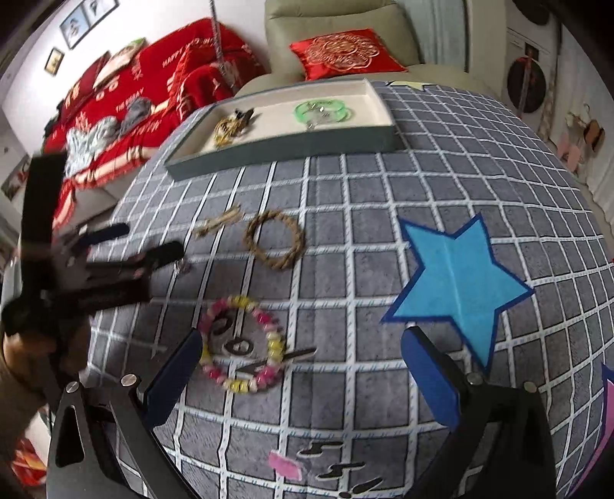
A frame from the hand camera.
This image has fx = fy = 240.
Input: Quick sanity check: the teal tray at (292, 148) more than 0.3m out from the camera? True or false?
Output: false
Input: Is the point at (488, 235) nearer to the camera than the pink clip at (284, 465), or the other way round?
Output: the pink clip at (284, 465)
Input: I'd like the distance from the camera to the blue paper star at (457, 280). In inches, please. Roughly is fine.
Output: around 6in
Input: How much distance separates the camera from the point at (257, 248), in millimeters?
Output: around 186mm
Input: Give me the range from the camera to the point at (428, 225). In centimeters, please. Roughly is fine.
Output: around 17cm
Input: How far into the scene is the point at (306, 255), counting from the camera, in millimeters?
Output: around 178mm
